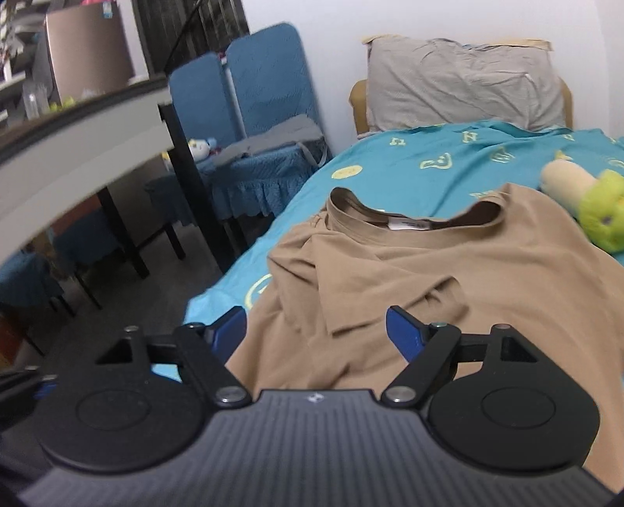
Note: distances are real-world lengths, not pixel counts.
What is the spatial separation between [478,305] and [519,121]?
759mm

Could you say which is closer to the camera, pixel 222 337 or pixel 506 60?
pixel 222 337

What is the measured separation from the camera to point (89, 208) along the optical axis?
1.095 metres

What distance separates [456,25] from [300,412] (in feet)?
3.841

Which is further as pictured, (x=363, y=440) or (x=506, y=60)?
(x=506, y=60)

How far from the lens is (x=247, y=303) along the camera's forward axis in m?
0.333

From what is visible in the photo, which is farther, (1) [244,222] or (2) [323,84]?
(1) [244,222]

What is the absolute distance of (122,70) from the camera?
1288 millimetres

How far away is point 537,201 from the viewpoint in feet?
0.890

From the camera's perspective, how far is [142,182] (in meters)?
1.356

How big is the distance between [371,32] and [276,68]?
1.417 ft

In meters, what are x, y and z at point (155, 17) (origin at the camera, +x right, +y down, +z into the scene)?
(-1.024, -1.413, 1.198)

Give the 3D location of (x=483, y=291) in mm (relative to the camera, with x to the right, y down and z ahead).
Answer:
(147, 44, 225)

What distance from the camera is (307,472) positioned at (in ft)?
0.120

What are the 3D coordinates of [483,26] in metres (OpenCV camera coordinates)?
(0.590, -0.768, 0.691)

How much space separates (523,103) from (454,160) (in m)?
0.430

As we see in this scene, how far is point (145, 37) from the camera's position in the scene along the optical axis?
129.2 centimetres

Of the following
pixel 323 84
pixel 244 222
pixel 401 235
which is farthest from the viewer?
pixel 244 222

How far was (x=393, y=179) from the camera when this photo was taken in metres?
0.531

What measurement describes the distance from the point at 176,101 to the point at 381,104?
3.458 ft

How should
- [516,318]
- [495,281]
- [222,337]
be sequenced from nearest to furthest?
[222,337] → [516,318] → [495,281]

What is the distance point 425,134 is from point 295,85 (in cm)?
65.4

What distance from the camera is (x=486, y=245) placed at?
275 millimetres
